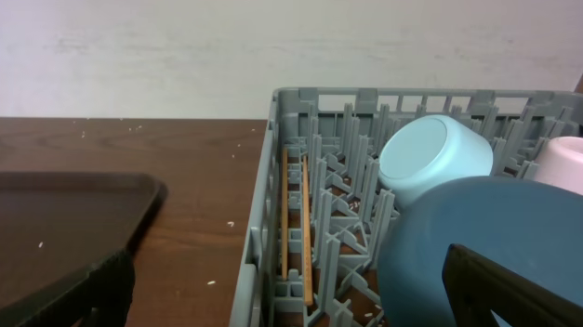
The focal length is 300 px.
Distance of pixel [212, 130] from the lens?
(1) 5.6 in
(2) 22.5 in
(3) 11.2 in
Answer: 2
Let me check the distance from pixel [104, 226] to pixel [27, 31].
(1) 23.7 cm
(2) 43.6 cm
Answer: 2
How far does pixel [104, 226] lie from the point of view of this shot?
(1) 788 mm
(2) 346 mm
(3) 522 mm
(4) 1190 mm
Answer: 2
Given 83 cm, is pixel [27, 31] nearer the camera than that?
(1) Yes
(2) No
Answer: 1
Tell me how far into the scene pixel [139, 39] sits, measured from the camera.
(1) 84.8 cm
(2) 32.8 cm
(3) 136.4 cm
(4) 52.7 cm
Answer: 4
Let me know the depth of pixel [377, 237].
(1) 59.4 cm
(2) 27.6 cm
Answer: 2
